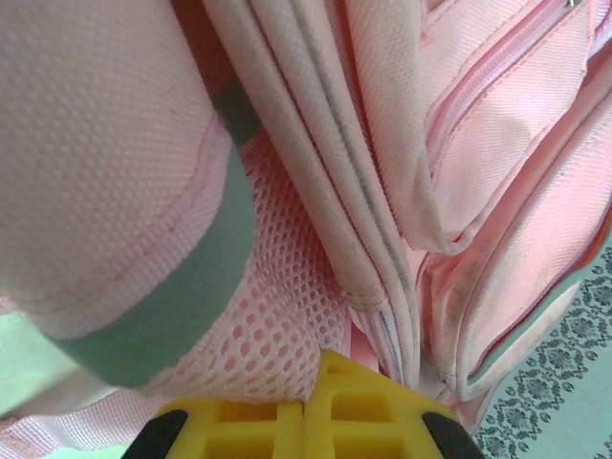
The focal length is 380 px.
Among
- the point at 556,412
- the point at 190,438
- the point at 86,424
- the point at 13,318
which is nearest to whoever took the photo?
the point at 190,438

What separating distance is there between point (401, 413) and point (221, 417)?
0.101 ft

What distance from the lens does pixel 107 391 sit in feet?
0.516

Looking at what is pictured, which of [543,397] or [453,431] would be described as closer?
[453,431]

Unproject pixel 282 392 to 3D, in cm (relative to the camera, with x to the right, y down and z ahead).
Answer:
(-0.3, 2.8, 6.5)

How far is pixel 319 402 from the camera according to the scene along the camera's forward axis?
67mm

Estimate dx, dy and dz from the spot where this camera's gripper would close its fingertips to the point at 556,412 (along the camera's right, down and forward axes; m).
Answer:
(0.394, 0.243, 0.479)

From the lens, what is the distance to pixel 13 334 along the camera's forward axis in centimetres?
12.4

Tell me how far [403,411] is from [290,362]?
21mm

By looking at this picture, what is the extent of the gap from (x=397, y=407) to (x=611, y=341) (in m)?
0.675

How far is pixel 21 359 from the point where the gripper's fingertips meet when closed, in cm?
10.5

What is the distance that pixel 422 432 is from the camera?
58 millimetres

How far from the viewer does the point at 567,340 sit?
1.923 ft

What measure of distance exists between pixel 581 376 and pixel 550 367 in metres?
0.040

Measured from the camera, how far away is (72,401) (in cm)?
14.8

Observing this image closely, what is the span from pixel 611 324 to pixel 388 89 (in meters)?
0.676

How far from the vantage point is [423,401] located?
2.64 inches

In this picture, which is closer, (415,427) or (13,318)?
(415,427)

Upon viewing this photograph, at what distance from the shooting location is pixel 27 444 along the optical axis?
145mm

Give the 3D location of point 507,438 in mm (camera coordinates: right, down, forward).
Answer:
(337, 334, 605)

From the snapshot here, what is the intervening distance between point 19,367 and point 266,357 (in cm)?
11.8

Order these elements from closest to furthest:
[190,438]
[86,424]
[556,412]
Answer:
1. [190,438]
2. [86,424]
3. [556,412]

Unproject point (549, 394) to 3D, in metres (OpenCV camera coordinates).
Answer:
(0.392, 0.254, 0.584)

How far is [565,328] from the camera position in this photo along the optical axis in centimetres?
59.2

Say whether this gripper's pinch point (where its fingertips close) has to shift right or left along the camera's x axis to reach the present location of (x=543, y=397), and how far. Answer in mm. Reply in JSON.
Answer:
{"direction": "right", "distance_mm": 385}

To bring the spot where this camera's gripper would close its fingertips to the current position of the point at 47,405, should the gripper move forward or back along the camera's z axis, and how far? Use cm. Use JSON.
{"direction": "forward", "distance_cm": 4.9}

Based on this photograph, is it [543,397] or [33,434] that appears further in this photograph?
[543,397]
